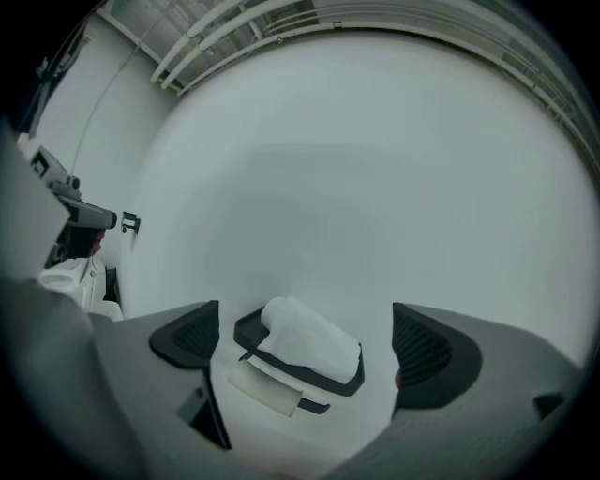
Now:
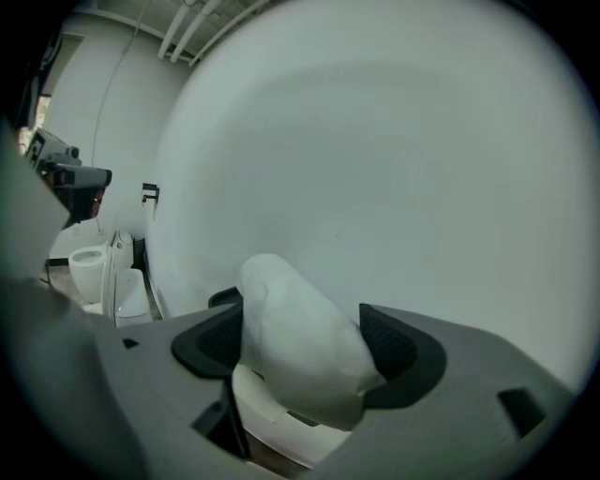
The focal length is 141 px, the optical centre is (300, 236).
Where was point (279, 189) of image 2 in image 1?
[274, 245]
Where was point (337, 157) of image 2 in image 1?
[314, 225]
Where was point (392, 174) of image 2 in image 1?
[348, 237]
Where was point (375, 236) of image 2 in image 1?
[340, 275]
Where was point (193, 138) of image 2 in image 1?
[185, 181]
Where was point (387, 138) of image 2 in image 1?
[346, 212]
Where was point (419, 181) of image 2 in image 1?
[365, 240]
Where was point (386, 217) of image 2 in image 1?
[346, 263]
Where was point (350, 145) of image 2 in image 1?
[322, 217]
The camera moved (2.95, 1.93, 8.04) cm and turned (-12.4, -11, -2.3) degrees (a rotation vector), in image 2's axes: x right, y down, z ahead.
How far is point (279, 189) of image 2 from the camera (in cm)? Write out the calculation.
Match in image 1: (274, 245)
Lens distortion: small
Corrected for the turn = (274, 245) rotated by (12.4, 11, 2.3) degrees = (302, 214)
Parallax in y = 214 - 189 = 25 px
Pixels from centre = 214 - 236 = -22 px
Depth = (focal length × move down - pixels from centre × move ahead) / parallax = (141 × 1.93 - (-22) × 8.04) / 25 = (272.13 - (-176.88)) / 25 = 449.01 / 25 = 18.0 cm
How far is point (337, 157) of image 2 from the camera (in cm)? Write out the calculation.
Match in image 1: (314, 225)
Lens distortion: too large to triangulate
Depth by eye ≈ 14.2 cm
